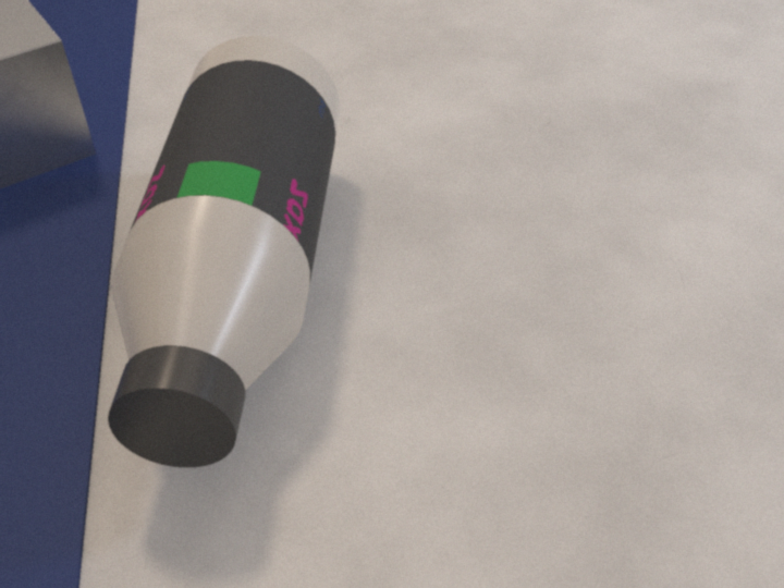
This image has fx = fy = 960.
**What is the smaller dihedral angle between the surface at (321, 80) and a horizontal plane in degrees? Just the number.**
58

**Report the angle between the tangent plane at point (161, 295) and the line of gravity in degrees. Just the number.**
61

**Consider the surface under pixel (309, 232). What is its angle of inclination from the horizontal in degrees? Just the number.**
79

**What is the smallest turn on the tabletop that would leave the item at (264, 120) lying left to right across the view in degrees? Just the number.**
86

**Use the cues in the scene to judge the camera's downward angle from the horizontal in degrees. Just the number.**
44

